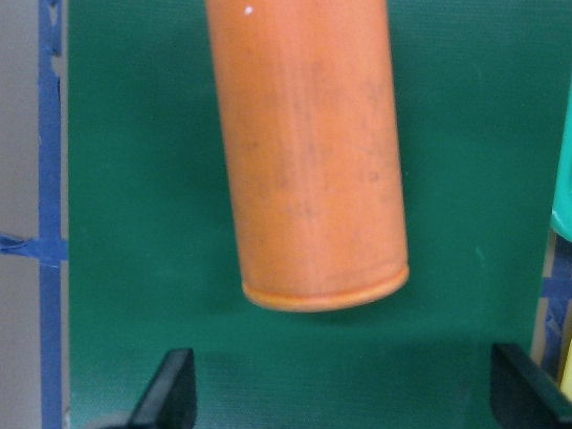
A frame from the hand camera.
[request] In the wrist camera's image, what's the vertical gap between the orange cylinder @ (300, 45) and the gripper's pointing direction (cm)? Roughly is fine.
[reply] Up by 9cm
[request] Camera-to-orange cylinder range (cm)? Roughly is fine.
[reply] Roughly 11cm
[request] Is the orange cylinder to the gripper's left or to its right?
[reply] Left
